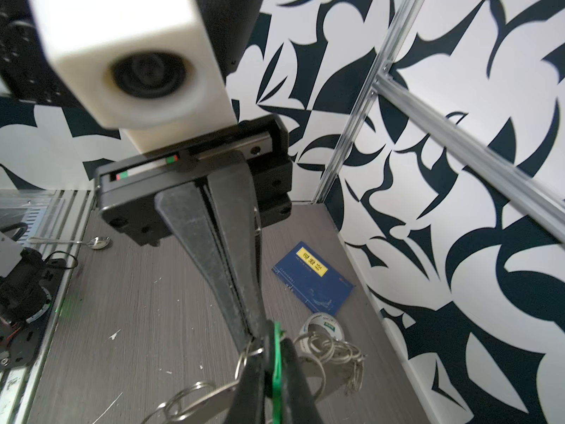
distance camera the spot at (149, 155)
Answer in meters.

0.116 m

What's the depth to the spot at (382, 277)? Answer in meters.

0.664 m

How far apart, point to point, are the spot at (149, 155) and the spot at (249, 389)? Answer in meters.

0.105 m

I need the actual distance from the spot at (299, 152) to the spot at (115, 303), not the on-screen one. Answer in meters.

0.614 m

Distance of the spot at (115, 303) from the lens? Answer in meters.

0.482 m

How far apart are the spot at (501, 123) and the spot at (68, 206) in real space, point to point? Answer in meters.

0.958 m

